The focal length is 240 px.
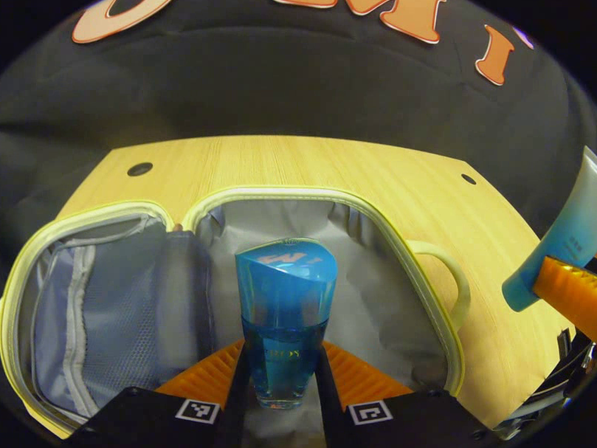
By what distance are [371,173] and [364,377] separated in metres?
0.463

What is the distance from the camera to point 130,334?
0.465 feet

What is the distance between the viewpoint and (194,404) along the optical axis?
57 mm

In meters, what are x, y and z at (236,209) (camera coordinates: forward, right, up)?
(0.275, -0.074, 0.021)

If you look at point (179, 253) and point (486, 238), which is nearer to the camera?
point (179, 253)

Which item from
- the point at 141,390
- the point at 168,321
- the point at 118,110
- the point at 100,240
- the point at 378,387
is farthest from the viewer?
the point at 118,110

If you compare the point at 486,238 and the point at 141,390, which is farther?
the point at 486,238

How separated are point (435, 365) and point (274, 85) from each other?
22.34 inches

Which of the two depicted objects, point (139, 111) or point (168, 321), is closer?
point (168, 321)

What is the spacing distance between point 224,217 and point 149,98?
1.257 ft

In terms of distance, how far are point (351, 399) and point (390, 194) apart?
0.425 m

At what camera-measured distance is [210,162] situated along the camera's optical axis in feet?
1.446

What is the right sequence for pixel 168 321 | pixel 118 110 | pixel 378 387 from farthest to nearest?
pixel 118 110, pixel 168 321, pixel 378 387

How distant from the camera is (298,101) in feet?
1.502

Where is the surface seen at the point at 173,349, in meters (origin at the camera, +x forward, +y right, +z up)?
(0.126, -0.086, -0.098)

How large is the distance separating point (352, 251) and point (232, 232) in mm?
154

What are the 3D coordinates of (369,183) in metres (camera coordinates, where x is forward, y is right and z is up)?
(0.453, 0.142, 0.094)

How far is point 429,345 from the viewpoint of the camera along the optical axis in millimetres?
170

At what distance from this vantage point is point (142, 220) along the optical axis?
9.11 inches

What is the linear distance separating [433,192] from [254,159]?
15.88 inches

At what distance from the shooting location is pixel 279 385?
113 mm

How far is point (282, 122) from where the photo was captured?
0.504 m

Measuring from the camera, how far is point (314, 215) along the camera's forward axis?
0.304 m
